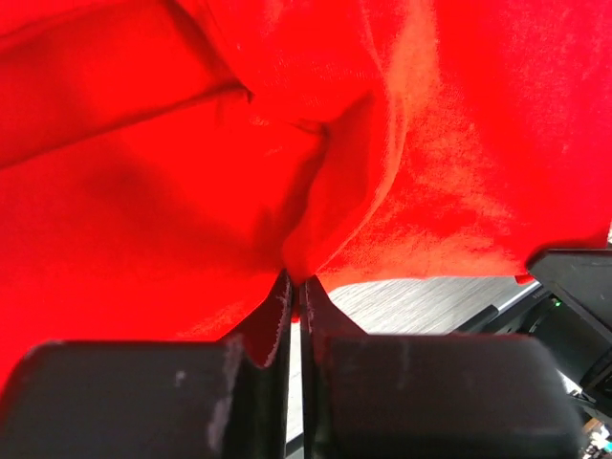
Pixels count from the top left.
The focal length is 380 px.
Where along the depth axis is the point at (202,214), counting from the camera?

122 mm

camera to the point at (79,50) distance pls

83 mm

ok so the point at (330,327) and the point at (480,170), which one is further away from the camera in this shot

the point at (480,170)

